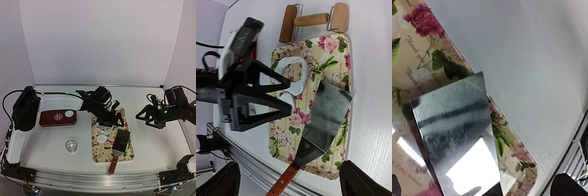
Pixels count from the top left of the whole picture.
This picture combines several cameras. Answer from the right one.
- What direction, left or right, puts the gripper in line with the spatula @ (455, 141)? Reply in plain English.
- The side of the gripper that the spatula @ (455, 141) is on is the left.
- Forward gap along the gripper's axis between gripper tips and the spatula @ (455, 141)? Reply in plain English.
- Only counting the approach direction, the spatula @ (455, 141) is forward of the fingertip plane by 7.2 cm.
